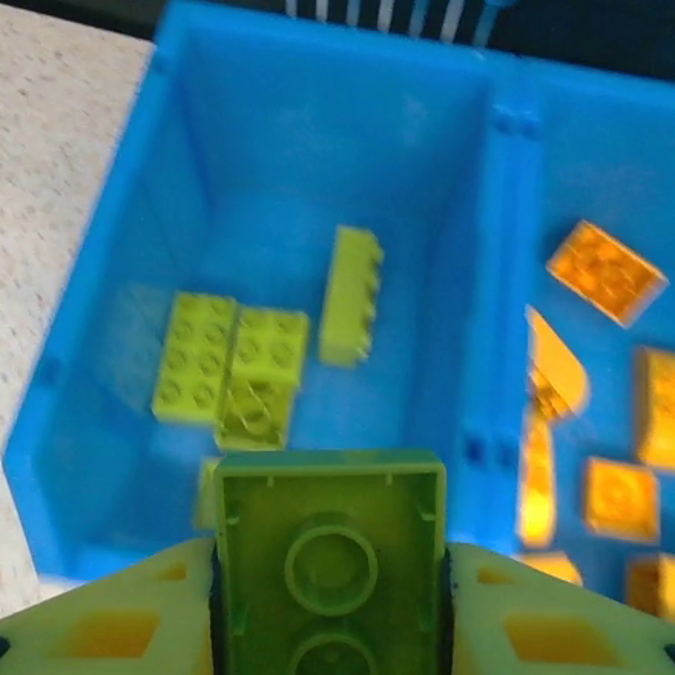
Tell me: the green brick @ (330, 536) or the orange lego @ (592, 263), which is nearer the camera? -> the green brick
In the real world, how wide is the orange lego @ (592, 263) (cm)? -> 3.2 cm
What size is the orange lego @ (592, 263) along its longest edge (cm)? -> 5.4 cm
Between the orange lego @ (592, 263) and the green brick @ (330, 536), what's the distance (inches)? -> 11.2 in
